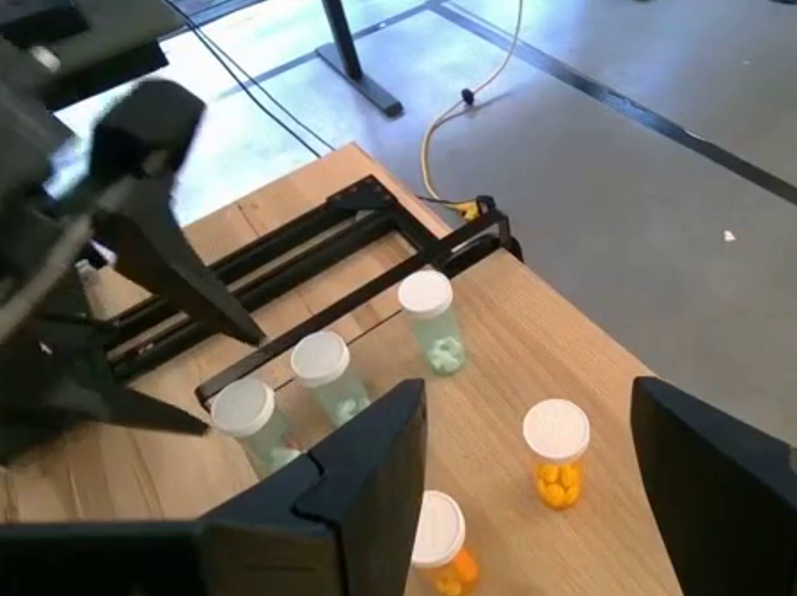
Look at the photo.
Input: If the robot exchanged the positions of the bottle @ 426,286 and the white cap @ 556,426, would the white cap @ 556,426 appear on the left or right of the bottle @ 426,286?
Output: left
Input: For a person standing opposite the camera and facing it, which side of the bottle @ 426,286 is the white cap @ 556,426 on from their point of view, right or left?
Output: left
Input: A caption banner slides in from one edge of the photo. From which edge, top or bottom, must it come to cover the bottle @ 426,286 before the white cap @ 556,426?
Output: top
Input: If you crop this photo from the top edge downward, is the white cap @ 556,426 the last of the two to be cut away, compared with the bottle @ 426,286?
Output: yes
